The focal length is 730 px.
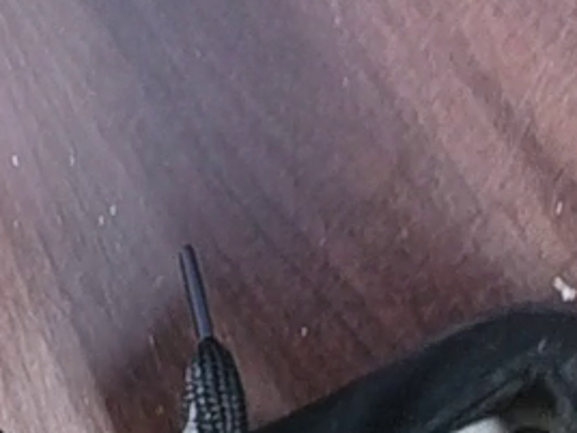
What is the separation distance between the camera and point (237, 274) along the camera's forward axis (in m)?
0.196

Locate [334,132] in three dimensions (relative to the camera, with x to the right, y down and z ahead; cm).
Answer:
(1.2, -2.2, 18.8)

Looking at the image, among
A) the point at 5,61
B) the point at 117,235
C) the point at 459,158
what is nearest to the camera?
the point at 459,158

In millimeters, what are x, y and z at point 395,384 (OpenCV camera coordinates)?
(18, 28, 121)

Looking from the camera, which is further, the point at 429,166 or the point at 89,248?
the point at 89,248

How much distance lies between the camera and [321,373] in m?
0.178

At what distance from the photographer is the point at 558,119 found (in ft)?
0.516

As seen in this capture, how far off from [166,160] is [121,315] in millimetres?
49

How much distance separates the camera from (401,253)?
173 millimetres

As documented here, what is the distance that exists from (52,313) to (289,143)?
0.331 ft

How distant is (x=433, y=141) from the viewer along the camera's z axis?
173 millimetres

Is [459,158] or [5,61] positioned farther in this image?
[5,61]

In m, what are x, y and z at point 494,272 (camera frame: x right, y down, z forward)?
(0.046, 0.013, 0.160)

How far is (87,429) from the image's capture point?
0.707 feet

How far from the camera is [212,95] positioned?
0.212m

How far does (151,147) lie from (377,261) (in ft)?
0.277

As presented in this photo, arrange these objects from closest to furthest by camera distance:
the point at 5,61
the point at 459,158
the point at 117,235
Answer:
the point at 459,158 → the point at 117,235 → the point at 5,61

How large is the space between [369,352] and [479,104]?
0.209 feet

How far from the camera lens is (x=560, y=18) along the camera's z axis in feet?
0.526

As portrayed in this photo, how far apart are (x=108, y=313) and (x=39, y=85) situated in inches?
3.77

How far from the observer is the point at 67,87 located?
24.8 cm

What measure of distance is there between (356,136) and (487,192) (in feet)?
0.125
